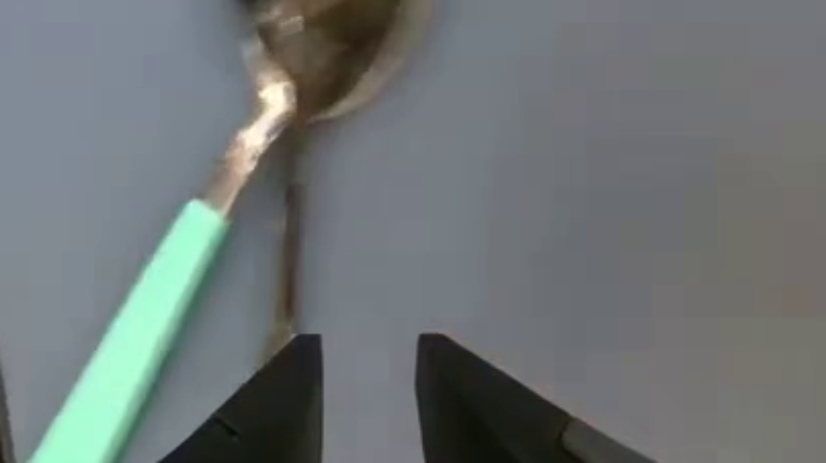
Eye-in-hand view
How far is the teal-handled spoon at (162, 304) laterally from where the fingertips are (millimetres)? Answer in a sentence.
Compared with the fingertips, the teal-handled spoon at (162, 304) sits off to the side by 50 mm to the left.
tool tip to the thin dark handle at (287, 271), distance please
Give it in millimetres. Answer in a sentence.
The Euclidean distance from the gripper fingertips to the thin dark handle at (287, 271) is 57 mm.
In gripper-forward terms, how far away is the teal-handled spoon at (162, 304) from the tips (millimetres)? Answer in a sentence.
The teal-handled spoon at (162, 304) lies ahead of the gripper tips, along the gripper axis, by 54 mm.
